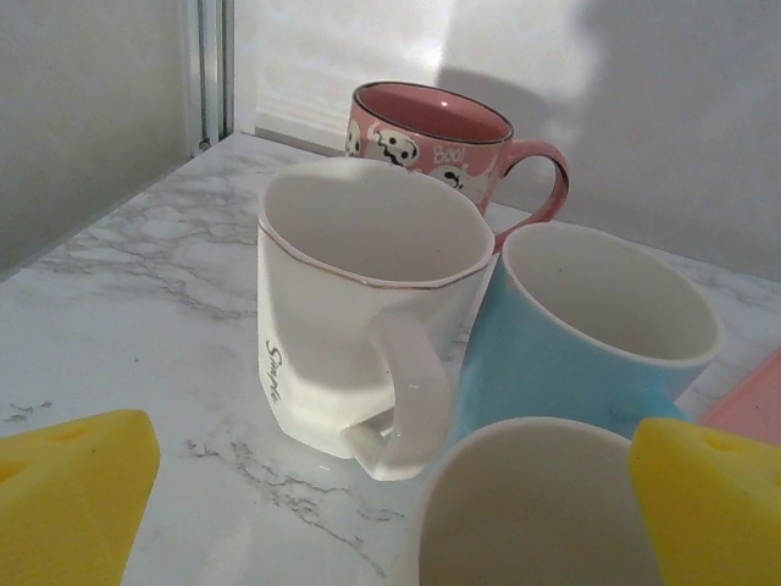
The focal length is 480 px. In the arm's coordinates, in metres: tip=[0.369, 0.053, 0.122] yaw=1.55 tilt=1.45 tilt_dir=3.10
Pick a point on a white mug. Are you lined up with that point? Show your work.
White mug: pixel (355, 307)
Going straight down, the gripper lands: below the picture
Offset right in the picture: about -0.010 m
Offset up in the picture: about 0.053 m
Picture right, in the arm's axes = (cos(yaw), sin(yaw)) = (cos(1.55), sin(1.55)) = (0.021, 1.000)
Picture up, in the arm's axes = (-sin(yaw), cos(yaw)) = (-1.000, 0.021)
Move = offset right * picture right + offset up * picture up = -0.010 * (0.021, 1.000) + 0.053 * (-1.000, 0.021) = (-0.053, -0.009) m
Goal = tip + move = (0.369, 0.053) + (-0.053, -0.009) = (0.316, 0.044) m
Length of the move = sqrt((-0.053)^2 + (-0.009)^2) = 0.054 m
Lined up (within 0.02 m)? 0.054 >= 0.02, so no
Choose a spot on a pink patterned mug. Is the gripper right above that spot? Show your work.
Pink patterned mug: pixel (427, 136)
Going straight down, the gripper lands: below the picture
Offset right in the picture: about 0.012 m
Offset up in the picture: about 0.157 m
Picture right, in the arm's axes = (cos(yaw), sin(yaw)) = (cos(1.55), sin(1.55)) = (0.021, 1.000)
Picture up, in the arm's axes = (-sin(yaw), cos(yaw)) = (-1.000, 0.021)
Move = offset right * picture right + offset up * picture up = 0.012 * (0.021, 1.000) + 0.157 * (-1.000, 0.021) = (-0.157, 0.015) m
Goal = tip + move = (0.369, 0.053) + (-0.157, 0.015) = (0.212, 0.068) m
Length of the move = sqrt((-0.157)^2 + 0.015^2) = 0.158 m
Lined up (within 0.02 m)? 0.158 >= 0.02, so no
